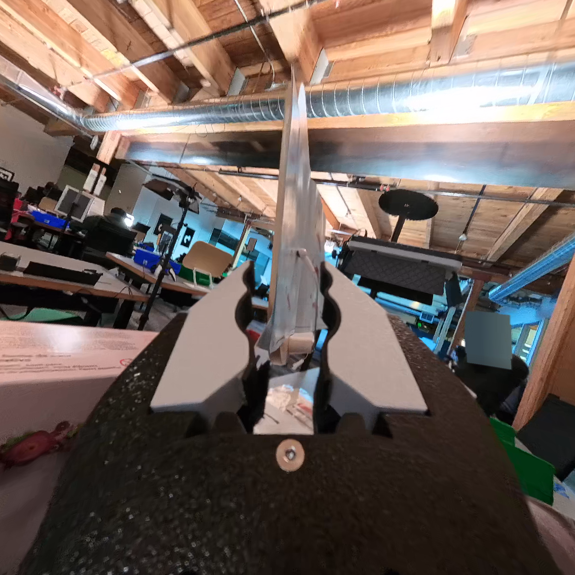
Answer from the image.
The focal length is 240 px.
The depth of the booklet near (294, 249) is 0.5 ft.
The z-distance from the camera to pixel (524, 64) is 4.6 ft.
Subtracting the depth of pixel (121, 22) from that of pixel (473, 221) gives 4.9 ft.
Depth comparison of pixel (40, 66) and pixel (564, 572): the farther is pixel (40, 66).
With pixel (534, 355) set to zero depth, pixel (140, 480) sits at -15.6 ft.
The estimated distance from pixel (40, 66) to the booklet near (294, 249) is 22.6 ft.
